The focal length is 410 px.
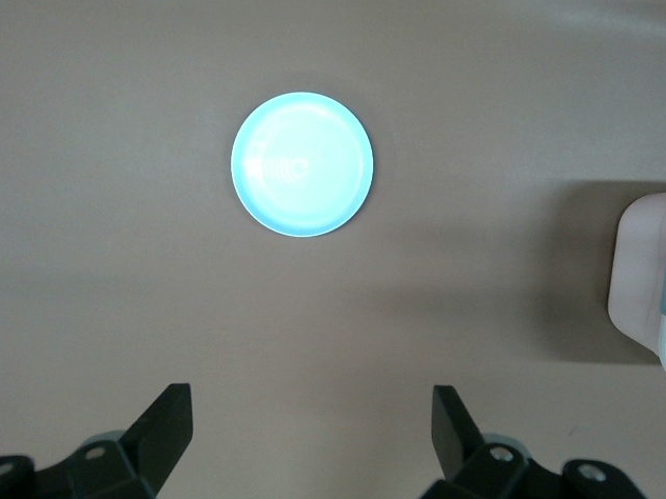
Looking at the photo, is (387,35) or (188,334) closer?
(387,35)

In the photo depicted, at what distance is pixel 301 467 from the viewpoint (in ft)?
2.00

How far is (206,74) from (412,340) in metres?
0.46

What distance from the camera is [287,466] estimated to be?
61.0 centimetres

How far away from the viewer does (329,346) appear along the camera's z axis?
1.912 ft

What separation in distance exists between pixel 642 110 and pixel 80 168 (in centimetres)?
75.6

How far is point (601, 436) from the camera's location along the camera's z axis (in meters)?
0.59

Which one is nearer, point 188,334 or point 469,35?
point 469,35

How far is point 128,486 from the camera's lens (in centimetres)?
8.5

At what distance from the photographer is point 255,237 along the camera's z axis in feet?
1.86

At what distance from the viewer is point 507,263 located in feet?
1.84

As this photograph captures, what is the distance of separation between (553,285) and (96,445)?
0.59 m

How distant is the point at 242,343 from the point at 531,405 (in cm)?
43.0

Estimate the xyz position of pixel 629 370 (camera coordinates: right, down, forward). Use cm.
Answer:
(42.7, 17.3, 57.5)

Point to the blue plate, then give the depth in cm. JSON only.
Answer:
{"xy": [302, 163], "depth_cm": 54.4}

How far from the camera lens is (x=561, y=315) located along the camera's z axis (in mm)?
568

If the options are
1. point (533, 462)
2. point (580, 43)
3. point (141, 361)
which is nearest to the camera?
point (533, 462)

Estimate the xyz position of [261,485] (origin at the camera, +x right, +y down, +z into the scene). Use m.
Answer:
(-0.108, 0.361, 0.615)
